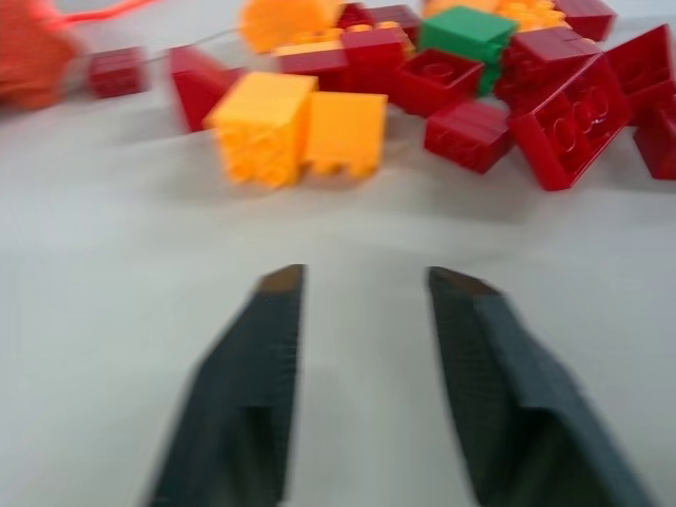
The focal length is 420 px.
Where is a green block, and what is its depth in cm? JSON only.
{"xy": [465, 35], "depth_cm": 20.2}
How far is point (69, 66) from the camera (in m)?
0.222
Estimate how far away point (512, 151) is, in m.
0.191
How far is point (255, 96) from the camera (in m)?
0.175
